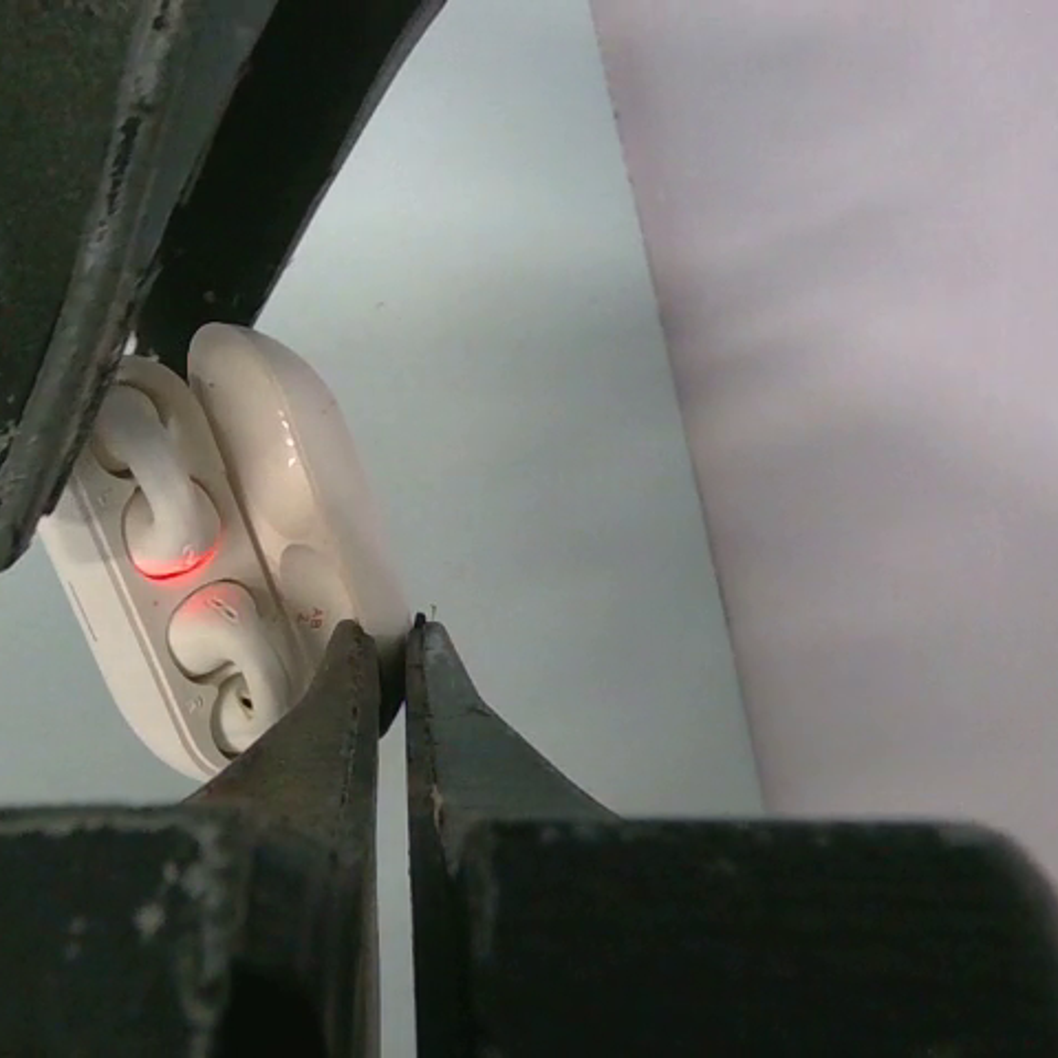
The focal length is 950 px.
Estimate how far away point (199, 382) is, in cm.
13.3
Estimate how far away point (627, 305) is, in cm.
57.8
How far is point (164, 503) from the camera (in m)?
0.128
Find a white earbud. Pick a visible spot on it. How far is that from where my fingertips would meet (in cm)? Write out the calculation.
Where the fingertips would meet: pixel (394, 642), depth: about 14.9 cm
White earbud: pixel (223, 651), depth: about 13.3 cm
Ahead = object depth - fingertip depth = 13.3 - 14.9 = -1.6 cm
Right of the fingertips: about -2.4 cm
Down from the fingertips: about -0.1 cm
Distance = sqrt(ahead^2 + right^2 + down^2) = sqrt((-1.6)^2 + (-2.4)^2 + (-0.1)^2) = 2.9 cm
